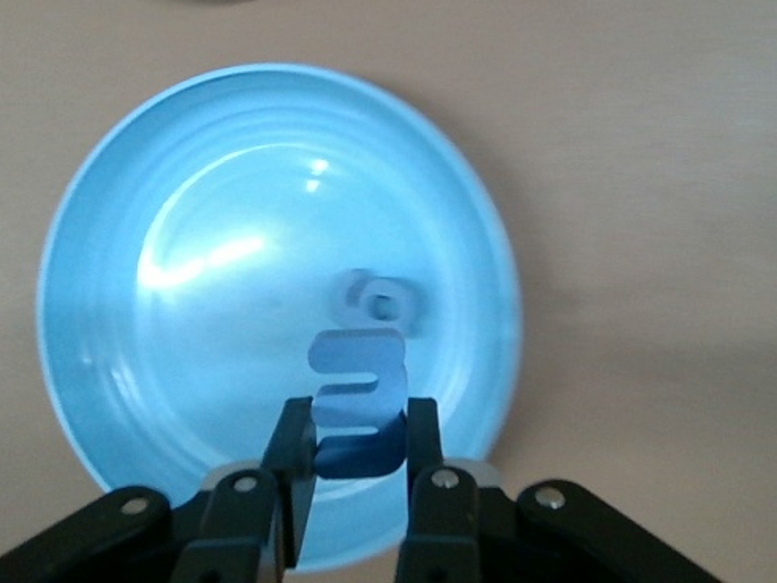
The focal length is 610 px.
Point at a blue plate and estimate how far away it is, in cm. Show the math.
Location: (209, 230)
Endpoints: (39, 310), (507, 239)
Apparent size = √((507 − 39)² + (310 − 239)²) = 473 px
Real size ≈ 20.3 cm
Distance = focal length × real size / apparent size = 610 × 20.3 / 473 = 26.2 cm
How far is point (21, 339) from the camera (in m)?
0.297
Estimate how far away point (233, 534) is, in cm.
9.7
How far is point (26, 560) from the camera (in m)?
0.095
